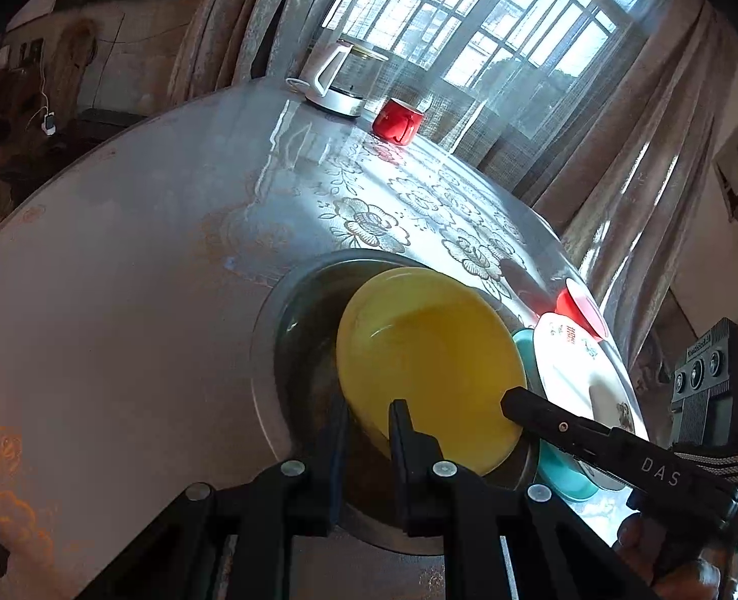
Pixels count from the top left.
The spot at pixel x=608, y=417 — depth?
It's 263 mm away.
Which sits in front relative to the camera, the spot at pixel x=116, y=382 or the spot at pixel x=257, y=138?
The spot at pixel x=116, y=382 is closer to the camera.
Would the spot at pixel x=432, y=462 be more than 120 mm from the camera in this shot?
No
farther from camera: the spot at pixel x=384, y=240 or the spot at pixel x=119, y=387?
The farther one is the spot at pixel x=384, y=240.
